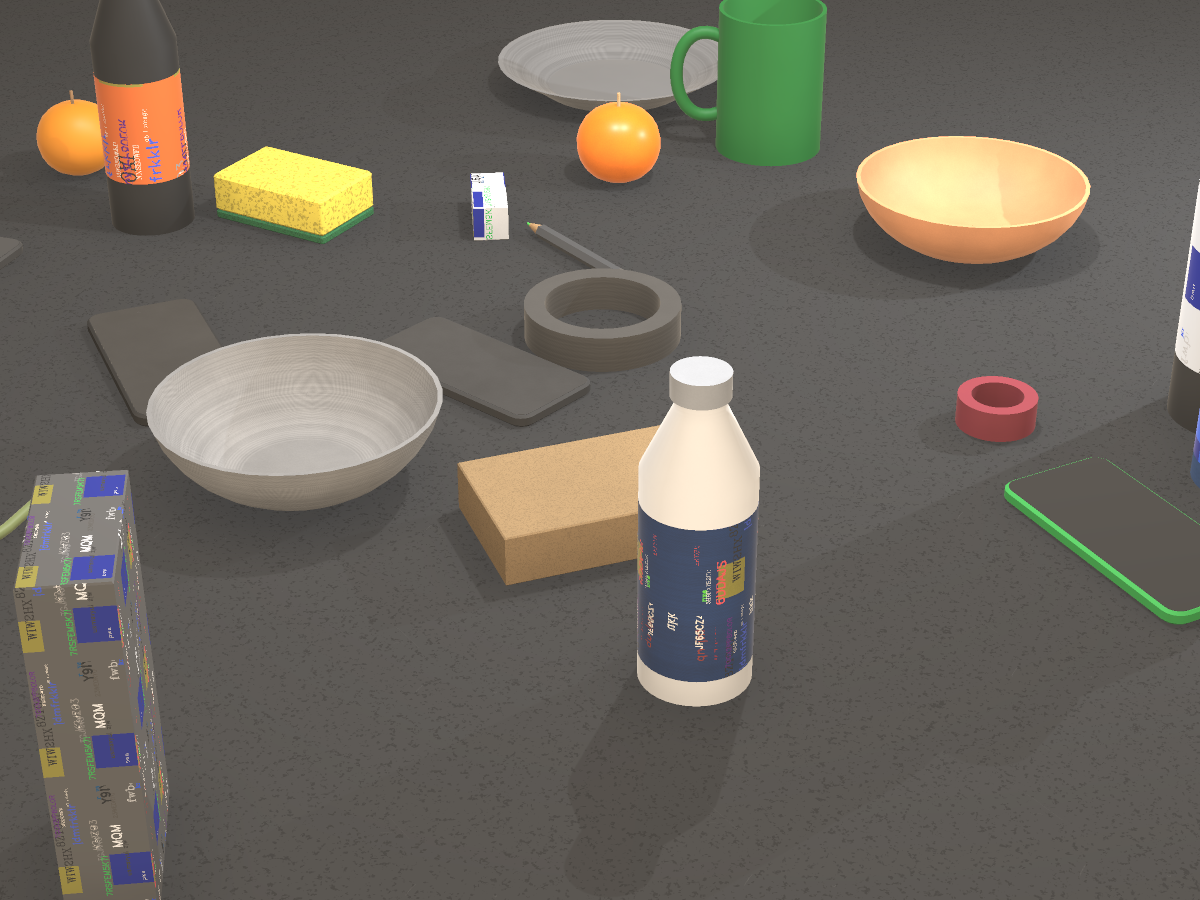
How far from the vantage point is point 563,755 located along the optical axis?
106.6 centimetres

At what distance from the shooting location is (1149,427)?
1.343m

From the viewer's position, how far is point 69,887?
950 mm

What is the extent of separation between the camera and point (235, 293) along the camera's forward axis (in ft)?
4.941

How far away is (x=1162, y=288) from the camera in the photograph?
150.9 centimetres

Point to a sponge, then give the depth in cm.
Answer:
(294, 194), 156.8 cm

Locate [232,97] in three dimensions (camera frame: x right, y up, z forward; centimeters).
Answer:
(-30.5, 29.2, 182.5)

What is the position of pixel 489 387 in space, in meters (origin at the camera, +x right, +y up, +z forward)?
(-0.069, 0.039, 1.372)

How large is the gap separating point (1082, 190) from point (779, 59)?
0.255 metres

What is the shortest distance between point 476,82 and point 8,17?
465mm

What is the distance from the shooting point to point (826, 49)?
192.1 centimetres

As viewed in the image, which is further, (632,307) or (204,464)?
(632,307)

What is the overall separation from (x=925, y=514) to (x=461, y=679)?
0.301 meters

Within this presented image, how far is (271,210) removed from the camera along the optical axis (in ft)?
5.197

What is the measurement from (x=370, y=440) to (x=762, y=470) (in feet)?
0.771

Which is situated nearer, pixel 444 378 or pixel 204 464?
pixel 204 464

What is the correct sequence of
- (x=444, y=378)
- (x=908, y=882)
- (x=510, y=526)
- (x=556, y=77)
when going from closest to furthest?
(x=908, y=882) < (x=510, y=526) < (x=444, y=378) < (x=556, y=77)

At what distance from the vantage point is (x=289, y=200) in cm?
157.1
